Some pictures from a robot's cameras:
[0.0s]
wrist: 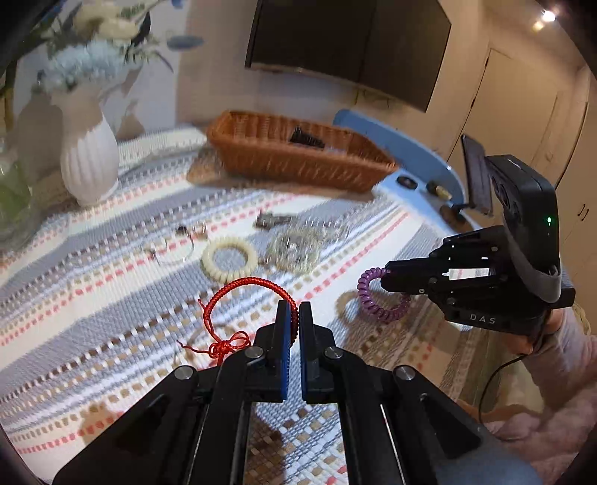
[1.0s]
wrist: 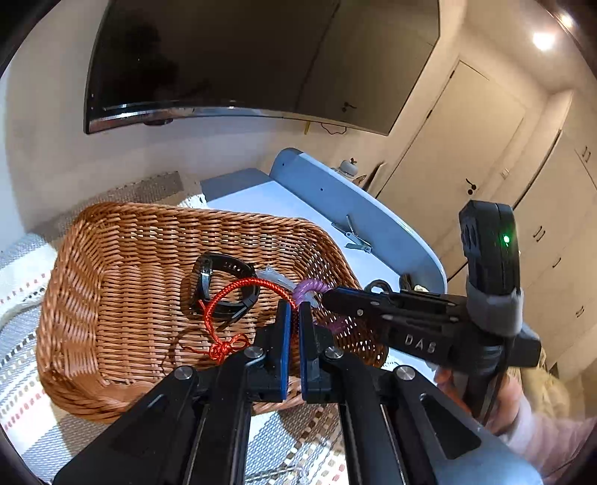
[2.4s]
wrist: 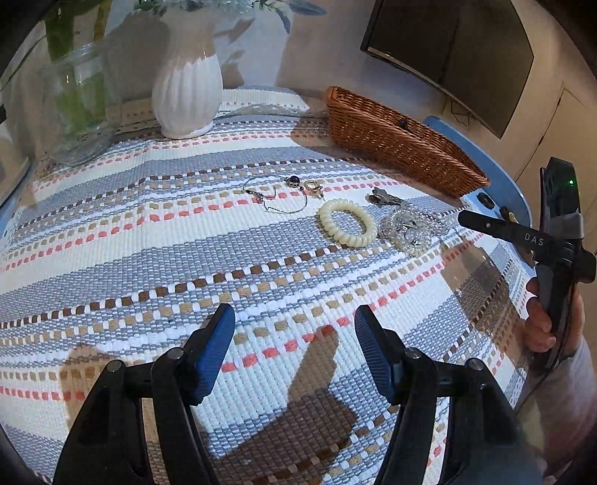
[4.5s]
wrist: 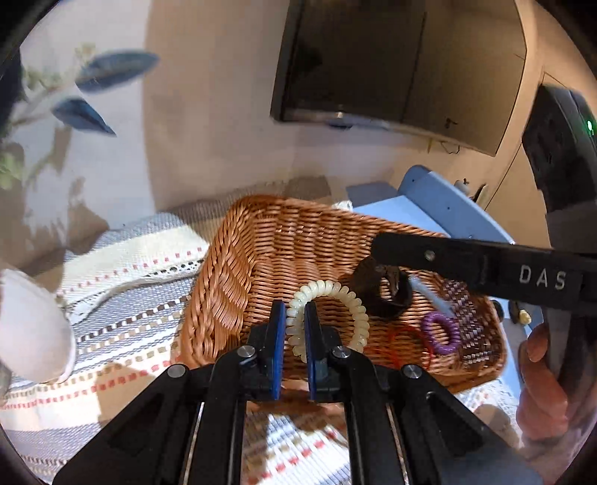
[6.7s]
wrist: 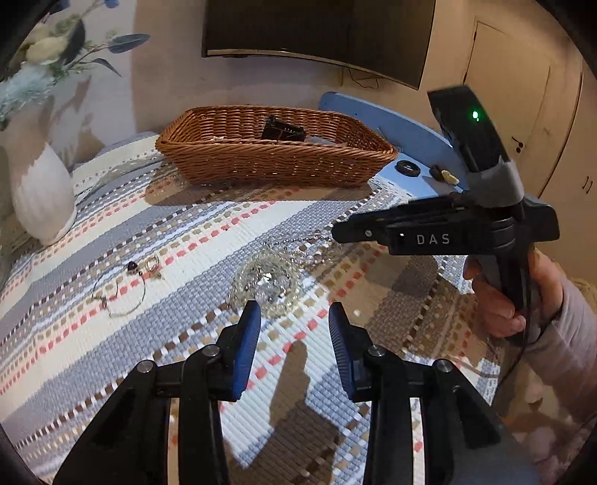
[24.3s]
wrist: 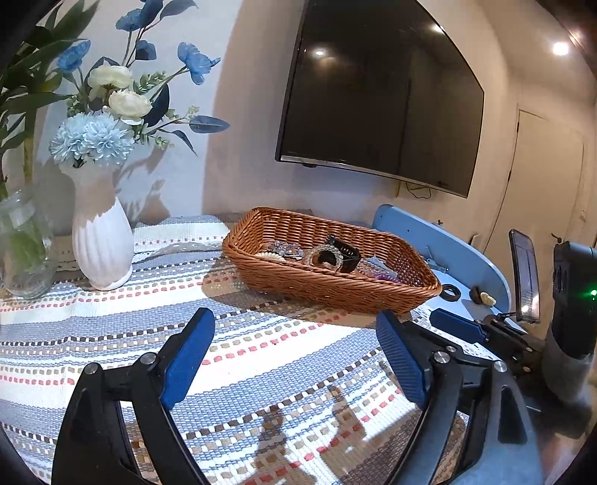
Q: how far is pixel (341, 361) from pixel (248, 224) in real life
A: Approximately 0.227 m
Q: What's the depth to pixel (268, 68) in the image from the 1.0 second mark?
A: Approximately 0.170 m
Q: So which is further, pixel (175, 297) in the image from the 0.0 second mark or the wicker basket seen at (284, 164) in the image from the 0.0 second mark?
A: The wicker basket seen at (284, 164) in the image from the 0.0 second mark
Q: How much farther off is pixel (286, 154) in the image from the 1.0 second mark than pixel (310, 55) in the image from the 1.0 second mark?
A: Approximately 0.232 m
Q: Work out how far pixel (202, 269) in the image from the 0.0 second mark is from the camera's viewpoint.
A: Approximately 0.200 m
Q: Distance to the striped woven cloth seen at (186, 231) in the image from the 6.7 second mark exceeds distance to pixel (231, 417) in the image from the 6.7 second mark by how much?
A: Approximately 0.098 m
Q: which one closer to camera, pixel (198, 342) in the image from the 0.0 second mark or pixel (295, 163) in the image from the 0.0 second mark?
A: Pixel (198, 342) in the image from the 0.0 second mark
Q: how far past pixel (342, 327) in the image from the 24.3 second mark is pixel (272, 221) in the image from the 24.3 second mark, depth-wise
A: Approximately 0.139 m
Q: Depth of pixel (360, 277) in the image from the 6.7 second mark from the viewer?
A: Approximately 0.195 m
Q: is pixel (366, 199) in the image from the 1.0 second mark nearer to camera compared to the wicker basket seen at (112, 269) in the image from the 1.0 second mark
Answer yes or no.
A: No
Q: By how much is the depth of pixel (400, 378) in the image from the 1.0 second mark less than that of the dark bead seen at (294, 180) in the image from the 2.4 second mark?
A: 0.153 m
